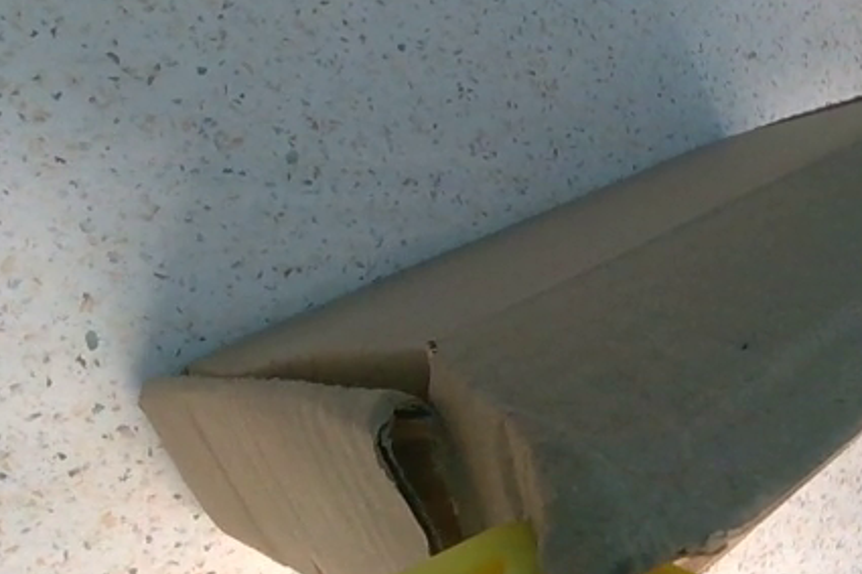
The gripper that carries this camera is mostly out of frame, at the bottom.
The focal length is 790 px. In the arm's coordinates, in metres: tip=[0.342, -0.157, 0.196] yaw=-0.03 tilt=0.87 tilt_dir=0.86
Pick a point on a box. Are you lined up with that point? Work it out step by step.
Box: at (759, 321)
Going straight down, the gripper lands at: (386, 523)
Gap right in the picture ≈ 0.039 m
Gap up in the picture ≈ 0.031 m
Picture right, in the arm's axes = (cos(yaw), sin(yaw)) = (cos(-0.03), sin(-0.03)) = (1.000, -0.030)
Picture up, in the arm's axes = (-sin(yaw), cos(yaw)) = (0.030, 1.000)
Move = gap right · picture right + gap up · picture up = 0.039 · (1.000, -0.030) + 0.031 · (0.030, 1.000) = (0.040, 0.030) m
New position = tip + move = (0.342, -0.157) + (0.040, 0.030) = (0.382, -0.127) m
Distance to move = √(0.040² + 0.030²) = 0.050 m
Lined up (within 0.02 m)? 0.050 ≥ 0.02, so no
